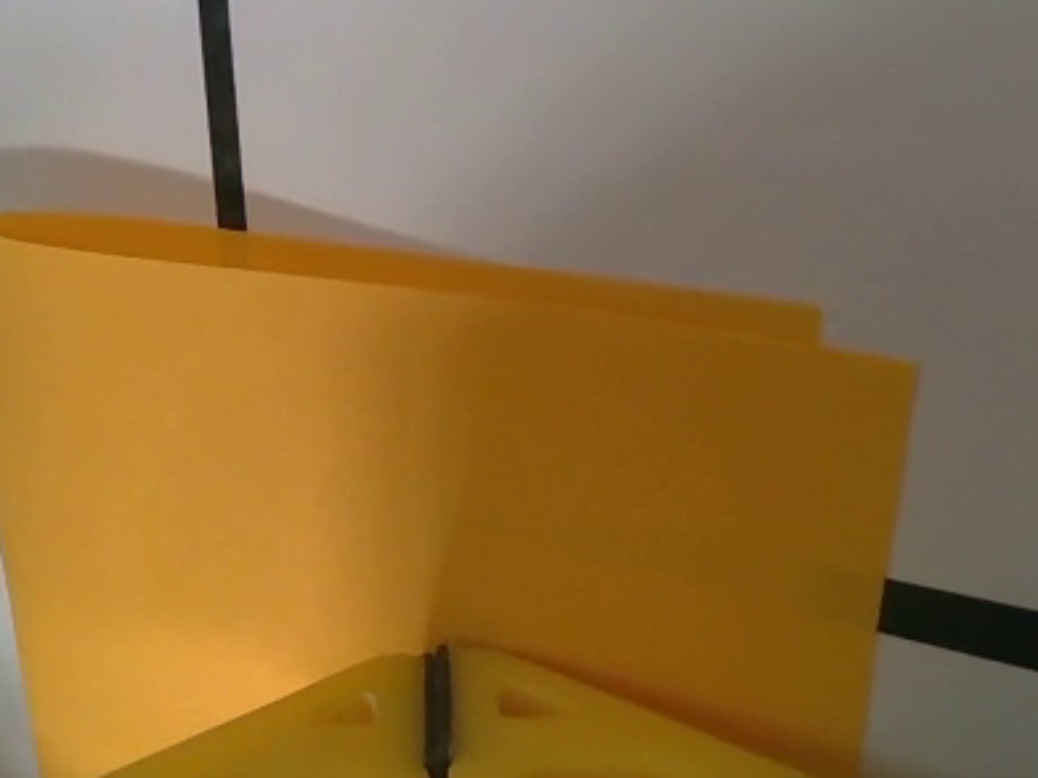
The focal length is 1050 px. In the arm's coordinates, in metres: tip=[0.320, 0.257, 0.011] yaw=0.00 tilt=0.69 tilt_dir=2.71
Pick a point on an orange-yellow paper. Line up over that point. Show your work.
Orange-yellow paper: at (288, 463)
Spot straight below the gripper: (454, 699)
Gap right in the image: about -0.016 m
Gap up in the image: about 0.020 m
Image right, in the arm's axes = (cos(yaw), sin(yaw)) = (cos(0.00), sin(0.00)) = (1.000, 0.000)
Image up, in the arm's axes = (-sin(yaw), cos(yaw)) = (0.000, 1.000)
Move = gap right * image right + gap up * image up = -0.016 * (1.000, 0.000) + 0.020 * (0.000, 1.000) = (-0.016, 0.020) m
Target = tip + move = (0.320, 0.257) + (-0.016, 0.020) = (0.304, 0.277) m
Distance to move = sqrt((-0.016)^2 + 0.020^2) = 0.026 m
Lined up already (within 0.02 m)? 0.026 >= 0.02, so no
